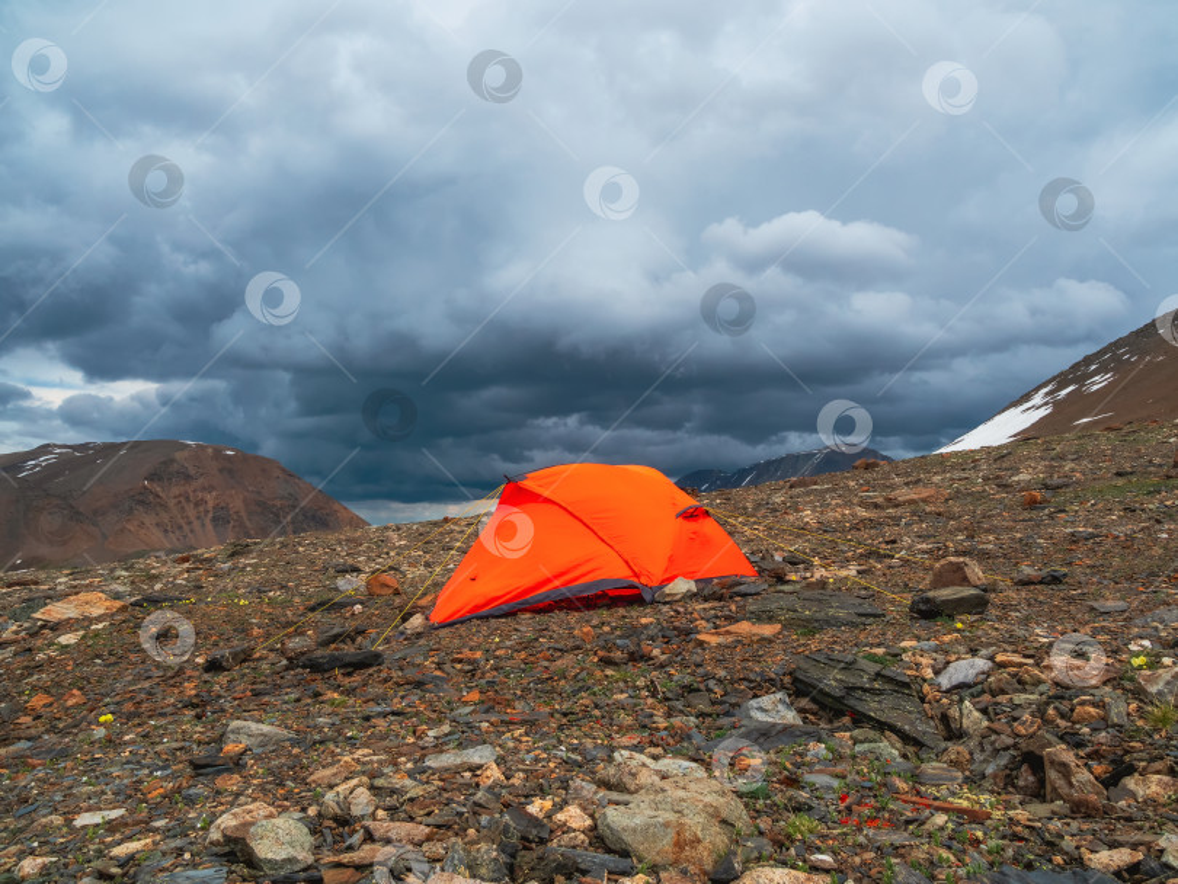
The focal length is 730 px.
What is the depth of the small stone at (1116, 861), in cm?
432.4
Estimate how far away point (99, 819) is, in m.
5.508
